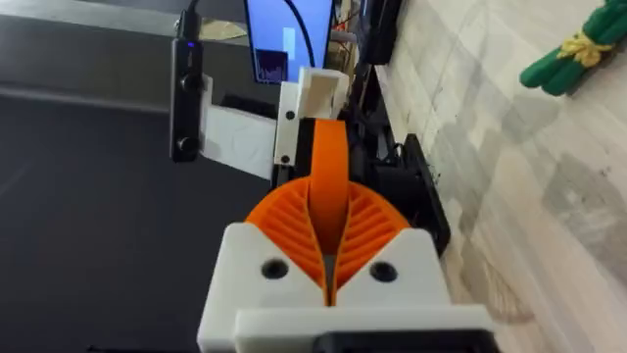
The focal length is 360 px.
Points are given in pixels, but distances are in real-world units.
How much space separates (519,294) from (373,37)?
56.5 cm

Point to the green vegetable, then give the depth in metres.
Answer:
(573, 53), 0.213 metres

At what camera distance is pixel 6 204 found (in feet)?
7.878

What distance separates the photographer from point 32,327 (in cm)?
181.3

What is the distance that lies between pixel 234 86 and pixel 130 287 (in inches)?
78.18

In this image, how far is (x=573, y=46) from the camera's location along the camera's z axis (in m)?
0.211

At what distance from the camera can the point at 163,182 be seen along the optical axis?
2753 mm

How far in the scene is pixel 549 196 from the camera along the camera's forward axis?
250 millimetres

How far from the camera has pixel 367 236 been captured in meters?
0.130

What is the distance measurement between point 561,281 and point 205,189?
272.7 cm

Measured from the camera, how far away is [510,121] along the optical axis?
0.303 m

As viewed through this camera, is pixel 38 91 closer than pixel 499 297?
No

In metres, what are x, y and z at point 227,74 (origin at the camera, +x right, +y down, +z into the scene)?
(-0.827, -0.896, 3.293)

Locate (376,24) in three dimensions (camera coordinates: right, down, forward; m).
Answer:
(0.114, -0.286, 0.694)

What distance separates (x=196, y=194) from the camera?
2.708 metres

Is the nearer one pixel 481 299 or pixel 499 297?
pixel 499 297

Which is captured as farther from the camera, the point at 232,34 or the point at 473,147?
the point at 232,34

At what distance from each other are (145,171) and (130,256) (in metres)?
0.849
